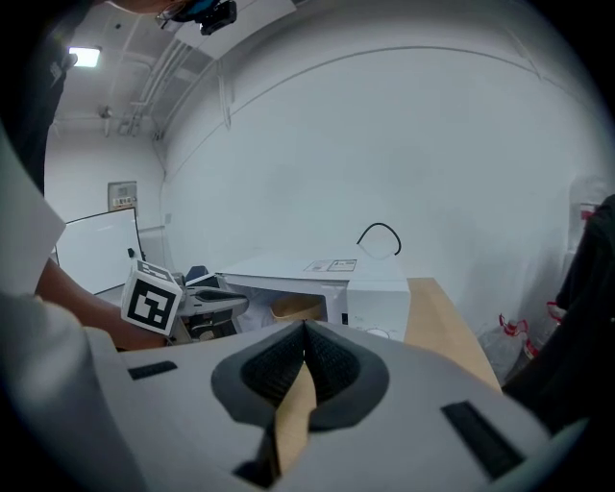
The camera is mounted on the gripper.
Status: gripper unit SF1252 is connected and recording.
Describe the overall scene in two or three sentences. The view is a wide fisheye shot of a room with plain pale walls, with gripper jaws in the foreground. A white box-like appliance sits on a wooden surface, and a person's arm reaches in from the left beside another handheld device. A whiteboard and a ceiling with pipes and a light are visible in the background.
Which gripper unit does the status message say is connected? The connected gripper unit is SF1252.
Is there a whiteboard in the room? Yes, there is a whiteboard on the left side of the room.
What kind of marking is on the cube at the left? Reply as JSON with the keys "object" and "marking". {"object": "cube", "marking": "black and white square fiducial pattern"}
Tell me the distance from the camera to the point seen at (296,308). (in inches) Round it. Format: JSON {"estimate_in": 16}
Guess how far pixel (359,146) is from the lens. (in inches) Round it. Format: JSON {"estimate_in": 24}
